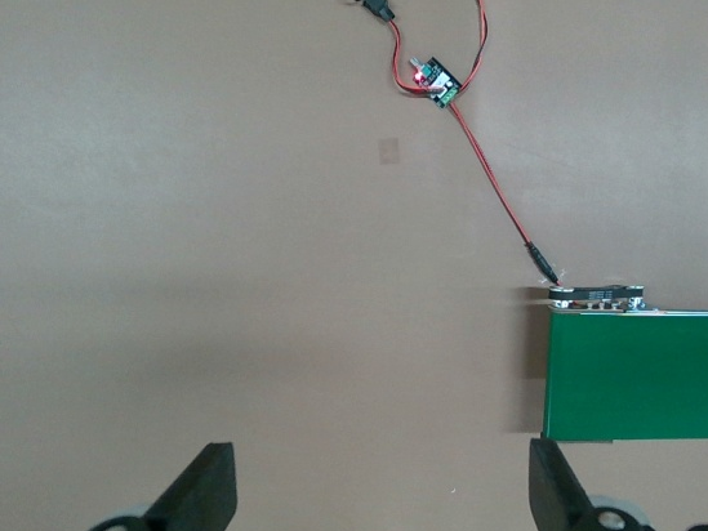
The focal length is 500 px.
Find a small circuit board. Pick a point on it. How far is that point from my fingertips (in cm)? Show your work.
Where the fingertips would meet: pixel (385, 452), depth ≈ 16.4 cm
Small circuit board: pixel (431, 74), depth ≈ 57.7 cm
Forward = object depth − fingertip depth = 57.7 − 16.4 = 41.3 cm
Right of the fingertips ≈ 2.7 cm
Down from the fingertips ≈ -28.1 cm
Total distance = √(forward² + right² + down²) = √(41.3² + 2.7² + (-28.1)²) = 50.0 cm
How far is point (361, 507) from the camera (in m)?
0.641
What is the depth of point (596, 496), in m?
0.618
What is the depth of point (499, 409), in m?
0.637
